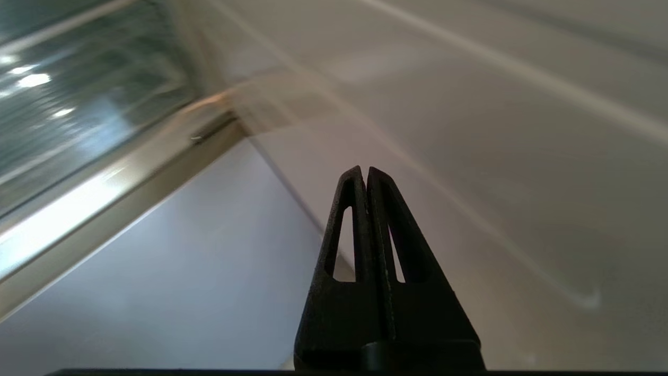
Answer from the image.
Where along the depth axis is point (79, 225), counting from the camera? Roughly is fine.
Estimated at 0.47 metres.

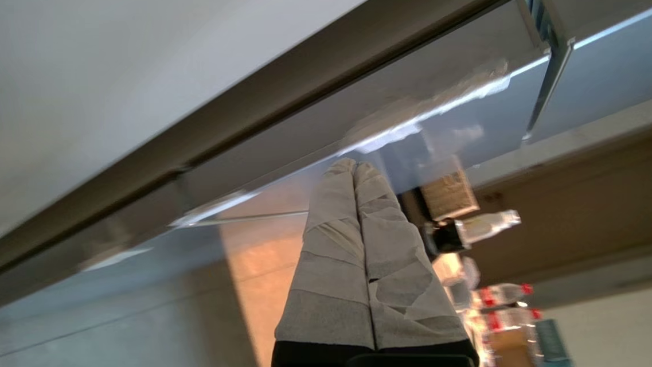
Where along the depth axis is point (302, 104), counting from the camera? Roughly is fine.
Estimated at 0.35 metres.

